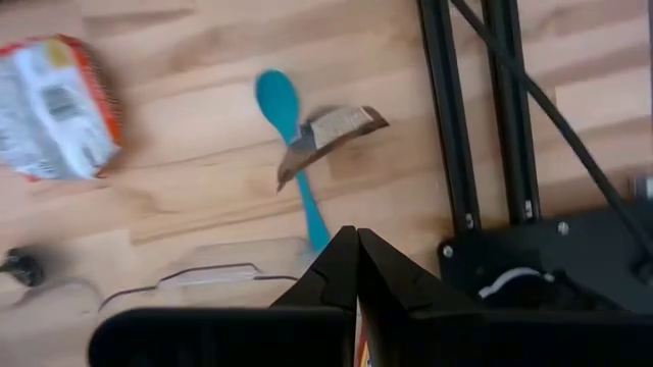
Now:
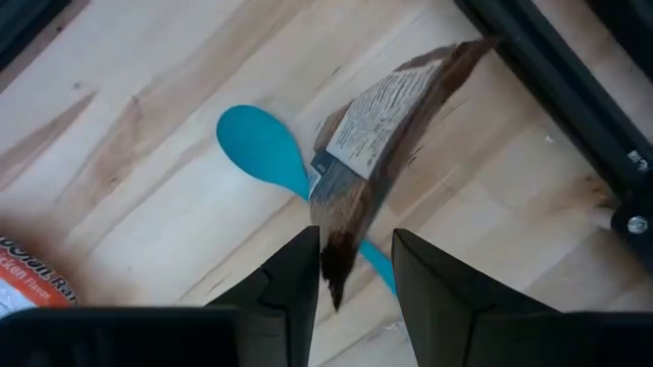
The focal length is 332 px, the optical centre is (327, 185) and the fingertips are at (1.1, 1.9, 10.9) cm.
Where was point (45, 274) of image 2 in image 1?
[113, 103]
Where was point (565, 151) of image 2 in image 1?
[441, 196]
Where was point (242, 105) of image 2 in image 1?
[279, 72]
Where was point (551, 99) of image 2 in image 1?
[447, 165]
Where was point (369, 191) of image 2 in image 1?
[313, 153]
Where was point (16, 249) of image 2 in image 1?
[101, 78]
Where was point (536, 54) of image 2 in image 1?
[451, 136]
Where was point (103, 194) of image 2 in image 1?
[168, 74]
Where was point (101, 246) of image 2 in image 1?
[151, 103]
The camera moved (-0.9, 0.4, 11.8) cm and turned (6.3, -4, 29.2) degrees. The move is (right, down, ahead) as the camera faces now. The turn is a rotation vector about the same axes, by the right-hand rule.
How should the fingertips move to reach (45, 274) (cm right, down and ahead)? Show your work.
Match in image 1: (113, 103)
Lens distortion: small
With the camera's turn undone = (113, 103) rotated by (-6.3, 4, -29.2) degrees = (141, 245)
Parallax in x = 141 − 45 = 96 px
Pixels from centre = 141 − 327 = -186 px
Depth = (focal length × move right − pixels from centre × move ahead) / parallax = (332 × (-0.9) − (-186) × 11.8) / 96 = (-298.8 − (-2194.8)) / 96 = 1896 / 96 = 19.8 cm
Right of the camera ≈ -17.1 cm
Down from the camera ≈ 5.4 cm
From the fingertips = (right, down, depth) − fingertips = (-17.1, 5.4, 19.8) − (1.1, 1.9, 10.9) = (-18.2, 3.5, 8.9) cm
If I closed now, would that point be between the fingertips? no
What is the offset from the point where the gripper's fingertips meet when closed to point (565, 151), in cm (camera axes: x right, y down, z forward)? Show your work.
Match in image 1: (441, 196)
Lens distortion: small
With the camera's turn undone = (441, 196) rotated by (-6.3, 4, -29.2) degrees = (466, 167)
Parallax in x = 466 − 565 = -99 px
Pixels from centre = 466 − 327 = 139 px
Depth = (focal length × move right − pixels from centre × move ahead) / parallax = (332 × (-0.9) − 139 × 11.8) / (-99) = (-298.8 − 1640.2) / (-99) = -1939 / (-99) = 19.6 cm
Right of the camera ≈ 14.3 cm
Down from the camera ≈ -2.1 cm
From the fingertips = (right, down, depth) − fingertips = (14.3, -2.1, 19.6) − (1.1, 1.9, 10.9) = (13.2, -4.0, 8.7) cm
If I closed now, would that point be between the fingertips? no
